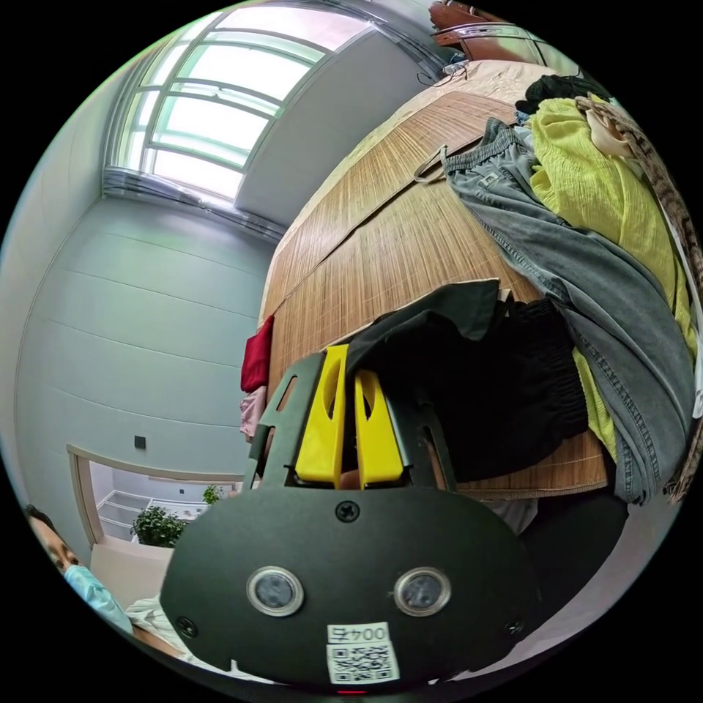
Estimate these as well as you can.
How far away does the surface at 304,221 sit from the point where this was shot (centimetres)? 126 cm
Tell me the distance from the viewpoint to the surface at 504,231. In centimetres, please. 23 cm
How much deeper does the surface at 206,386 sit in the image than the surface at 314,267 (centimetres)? 70 cm
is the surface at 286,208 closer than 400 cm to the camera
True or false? true
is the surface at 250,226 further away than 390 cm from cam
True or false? false
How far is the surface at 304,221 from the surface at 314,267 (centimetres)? 69 cm
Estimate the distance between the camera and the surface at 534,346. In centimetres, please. 20 cm
